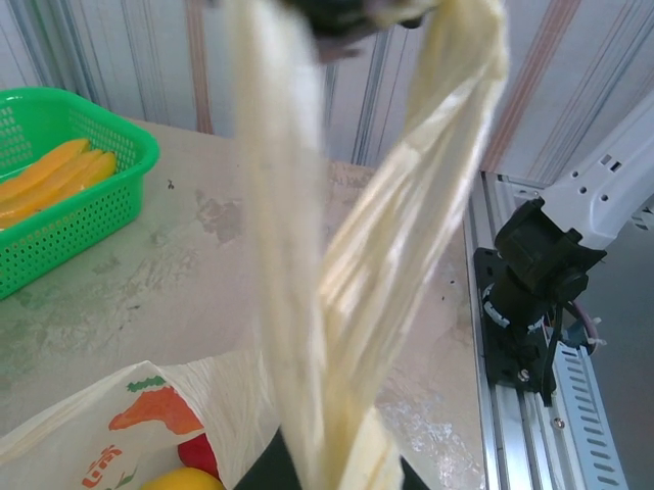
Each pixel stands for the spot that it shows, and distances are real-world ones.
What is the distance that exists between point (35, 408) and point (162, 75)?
56.3 cm

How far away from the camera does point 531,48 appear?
1.849 ft

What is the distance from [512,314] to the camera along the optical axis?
0.443 metres

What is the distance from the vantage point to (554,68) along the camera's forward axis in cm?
57.6

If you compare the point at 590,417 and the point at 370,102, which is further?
the point at 370,102

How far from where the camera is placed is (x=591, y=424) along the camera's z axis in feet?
1.293

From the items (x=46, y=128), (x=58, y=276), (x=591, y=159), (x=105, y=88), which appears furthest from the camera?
(x=105, y=88)

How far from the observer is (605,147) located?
13.43 inches

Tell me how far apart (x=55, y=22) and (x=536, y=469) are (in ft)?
2.973

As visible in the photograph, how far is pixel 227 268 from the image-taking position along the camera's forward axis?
48.2 cm

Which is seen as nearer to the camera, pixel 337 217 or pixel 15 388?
pixel 15 388

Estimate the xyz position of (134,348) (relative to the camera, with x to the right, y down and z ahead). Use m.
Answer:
(-0.188, 0.106, 0.396)

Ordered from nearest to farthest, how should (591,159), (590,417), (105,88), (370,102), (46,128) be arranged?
(591,159) → (590,417) → (46,128) → (370,102) → (105,88)

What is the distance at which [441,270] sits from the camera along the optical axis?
0.522 m

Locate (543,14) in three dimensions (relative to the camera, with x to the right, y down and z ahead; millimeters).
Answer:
(299, -309, 535)

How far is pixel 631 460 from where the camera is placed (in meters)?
0.374

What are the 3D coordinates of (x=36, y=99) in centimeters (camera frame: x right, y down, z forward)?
(-39.0, -19.5, 53.6)

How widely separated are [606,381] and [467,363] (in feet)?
0.512

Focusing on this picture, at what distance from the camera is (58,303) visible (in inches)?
16.57

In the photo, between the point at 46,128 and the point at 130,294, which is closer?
the point at 130,294

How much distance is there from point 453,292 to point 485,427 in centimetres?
16.5

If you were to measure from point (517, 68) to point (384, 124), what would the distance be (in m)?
0.214

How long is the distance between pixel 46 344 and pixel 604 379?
1.920ft
